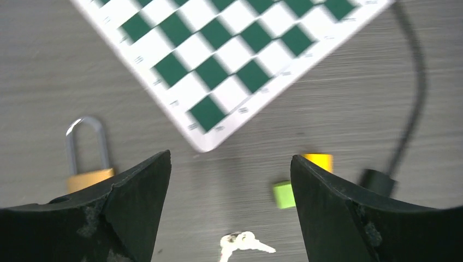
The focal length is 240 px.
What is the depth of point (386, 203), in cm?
7.1
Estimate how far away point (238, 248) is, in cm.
28.1
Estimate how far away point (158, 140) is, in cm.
29.4
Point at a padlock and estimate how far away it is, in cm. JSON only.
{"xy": [81, 181], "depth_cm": 27.5}
